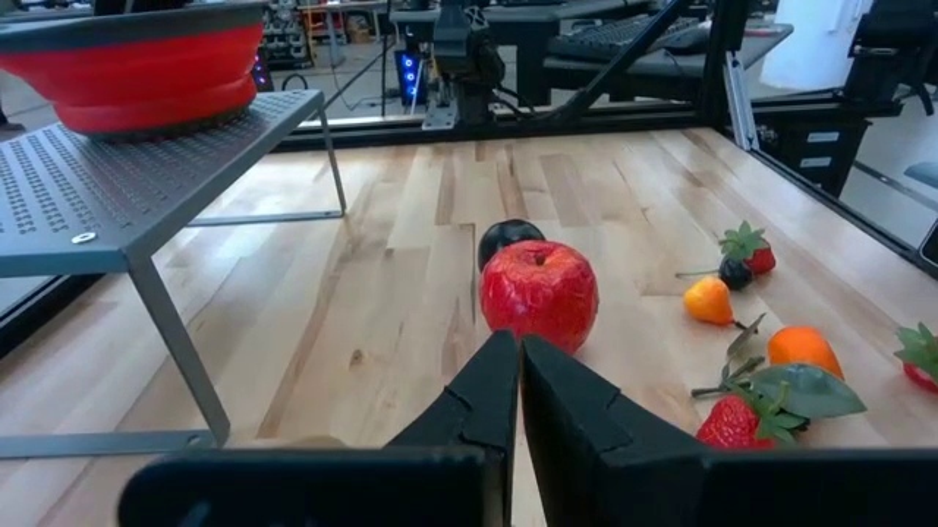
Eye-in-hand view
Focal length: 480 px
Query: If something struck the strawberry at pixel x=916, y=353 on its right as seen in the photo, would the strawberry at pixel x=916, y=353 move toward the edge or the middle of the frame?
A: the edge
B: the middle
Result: B
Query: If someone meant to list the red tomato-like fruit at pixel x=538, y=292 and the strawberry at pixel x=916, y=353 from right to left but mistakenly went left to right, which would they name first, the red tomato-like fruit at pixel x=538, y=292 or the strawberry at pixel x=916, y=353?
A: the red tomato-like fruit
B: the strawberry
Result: A
